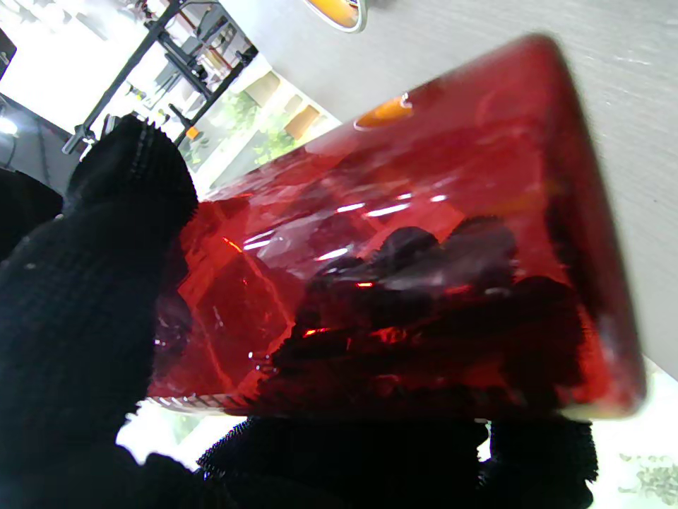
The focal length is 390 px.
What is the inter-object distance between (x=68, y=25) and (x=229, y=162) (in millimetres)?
2506

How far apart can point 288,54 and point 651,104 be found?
57.8 cm

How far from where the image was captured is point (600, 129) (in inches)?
7.63

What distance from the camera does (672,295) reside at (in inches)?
10.19

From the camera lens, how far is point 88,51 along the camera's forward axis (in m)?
2.583

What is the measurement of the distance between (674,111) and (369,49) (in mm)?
250

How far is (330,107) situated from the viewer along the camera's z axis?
716 mm

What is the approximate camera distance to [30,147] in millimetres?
3499

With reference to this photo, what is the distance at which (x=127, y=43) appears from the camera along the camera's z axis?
2.596 m

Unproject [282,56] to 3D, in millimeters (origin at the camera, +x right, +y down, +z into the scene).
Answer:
(-102, -348, 687)

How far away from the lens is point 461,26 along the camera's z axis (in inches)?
8.51

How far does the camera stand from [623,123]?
0.179 m

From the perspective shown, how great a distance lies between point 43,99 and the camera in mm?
2756

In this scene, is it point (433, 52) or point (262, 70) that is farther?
point (262, 70)

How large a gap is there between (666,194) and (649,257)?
72 millimetres

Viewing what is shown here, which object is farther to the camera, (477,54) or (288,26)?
(288,26)

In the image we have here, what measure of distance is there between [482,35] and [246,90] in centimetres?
85.0

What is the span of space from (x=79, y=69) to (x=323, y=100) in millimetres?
2869

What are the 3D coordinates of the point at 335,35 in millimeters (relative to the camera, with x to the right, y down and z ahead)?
(-5, -213, 387)

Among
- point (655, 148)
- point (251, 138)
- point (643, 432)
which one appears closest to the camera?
point (655, 148)

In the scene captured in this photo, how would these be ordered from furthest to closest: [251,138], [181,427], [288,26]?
[251,138] → [181,427] → [288,26]

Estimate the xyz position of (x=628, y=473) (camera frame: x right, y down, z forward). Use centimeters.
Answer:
(26.7, 20.3, 36.9)

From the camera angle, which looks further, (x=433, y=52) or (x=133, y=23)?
(x=133, y=23)
